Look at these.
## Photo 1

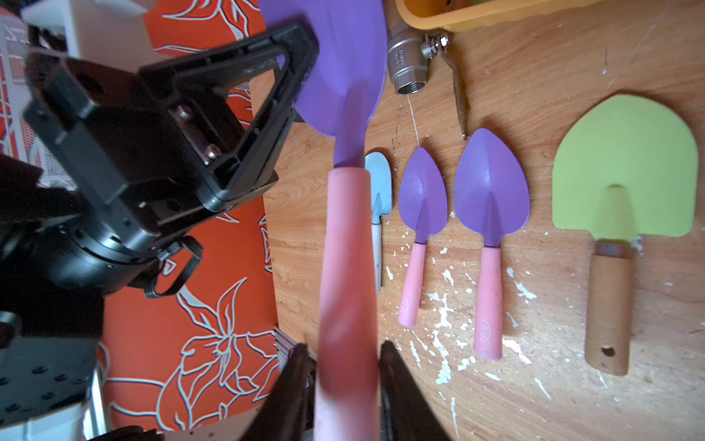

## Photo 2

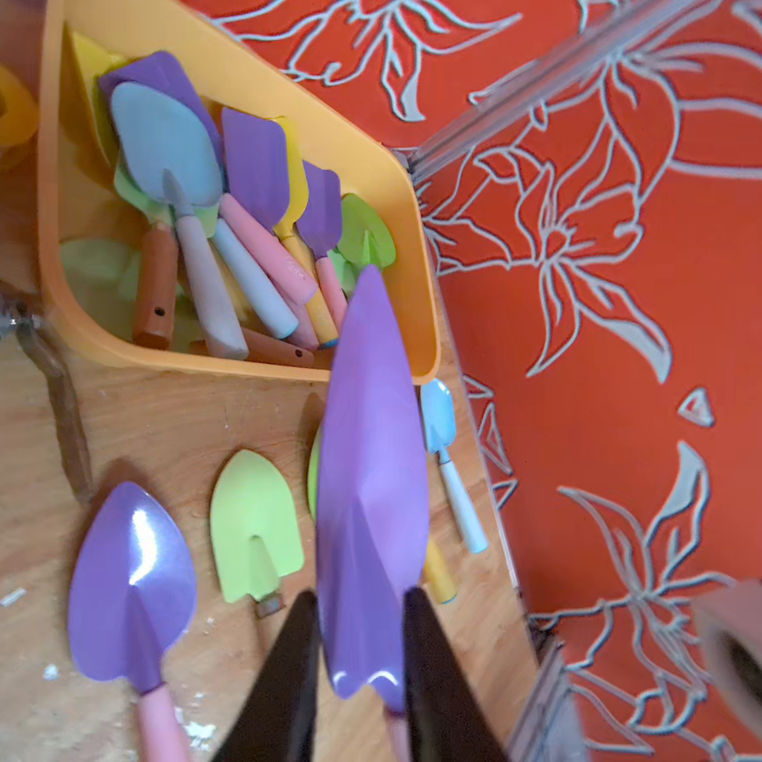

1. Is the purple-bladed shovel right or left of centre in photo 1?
right
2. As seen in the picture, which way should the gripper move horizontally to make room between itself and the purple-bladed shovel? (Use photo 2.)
right
